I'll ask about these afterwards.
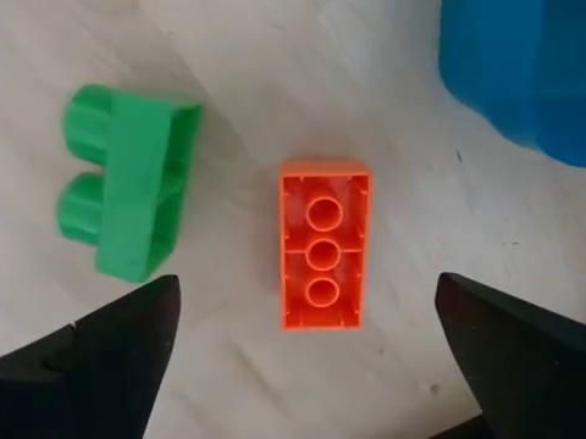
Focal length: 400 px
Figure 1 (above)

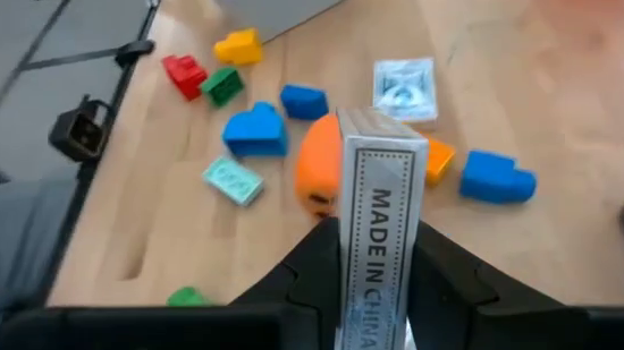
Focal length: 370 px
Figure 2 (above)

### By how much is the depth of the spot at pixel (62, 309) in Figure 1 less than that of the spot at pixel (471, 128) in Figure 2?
19.0 cm.

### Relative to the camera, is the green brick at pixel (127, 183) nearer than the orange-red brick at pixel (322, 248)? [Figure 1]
Yes.

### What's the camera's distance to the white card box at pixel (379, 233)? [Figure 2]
About 8.4 cm.

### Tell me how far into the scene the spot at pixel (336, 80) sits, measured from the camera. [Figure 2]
About 44.7 cm.

